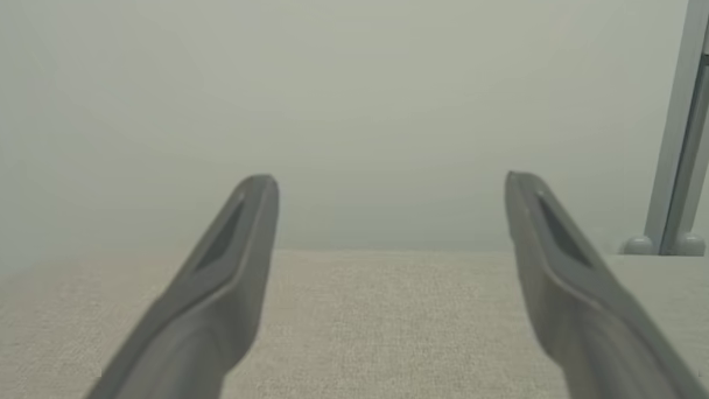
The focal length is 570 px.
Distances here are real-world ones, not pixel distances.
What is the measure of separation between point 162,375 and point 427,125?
0.65 meters

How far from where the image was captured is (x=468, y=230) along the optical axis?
0.76 m

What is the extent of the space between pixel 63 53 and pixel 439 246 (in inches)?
20.16

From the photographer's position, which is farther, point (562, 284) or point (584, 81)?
point (584, 81)

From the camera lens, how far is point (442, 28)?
2.128 ft

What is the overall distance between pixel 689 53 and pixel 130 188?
70.8 cm

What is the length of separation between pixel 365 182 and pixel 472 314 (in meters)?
0.36

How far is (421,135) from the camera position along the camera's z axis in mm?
706

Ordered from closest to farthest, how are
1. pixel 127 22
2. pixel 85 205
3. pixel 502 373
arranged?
1. pixel 502 373
2. pixel 127 22
3. pixel 85 205

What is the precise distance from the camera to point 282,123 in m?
0.70

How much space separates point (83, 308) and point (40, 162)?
378 millimetres

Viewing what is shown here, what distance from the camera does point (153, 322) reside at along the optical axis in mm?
78

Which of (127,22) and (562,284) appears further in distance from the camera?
(127,22)

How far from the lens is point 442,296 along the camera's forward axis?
1.381 feet

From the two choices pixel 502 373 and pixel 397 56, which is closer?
pixel 502 373

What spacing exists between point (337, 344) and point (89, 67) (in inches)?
19.22

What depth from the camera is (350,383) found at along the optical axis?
1.135 ft

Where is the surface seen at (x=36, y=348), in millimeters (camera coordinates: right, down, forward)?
(-201, 93, 398)

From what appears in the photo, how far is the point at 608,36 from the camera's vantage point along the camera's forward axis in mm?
647

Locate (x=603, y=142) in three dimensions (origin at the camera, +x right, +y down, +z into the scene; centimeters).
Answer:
(31.4, -6.9, 70.6)

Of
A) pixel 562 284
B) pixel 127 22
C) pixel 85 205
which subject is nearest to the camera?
pixel 562 284

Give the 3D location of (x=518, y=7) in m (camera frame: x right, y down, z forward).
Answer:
(0.190, -0.220, 0.635)

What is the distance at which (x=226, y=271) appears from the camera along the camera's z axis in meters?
0.09
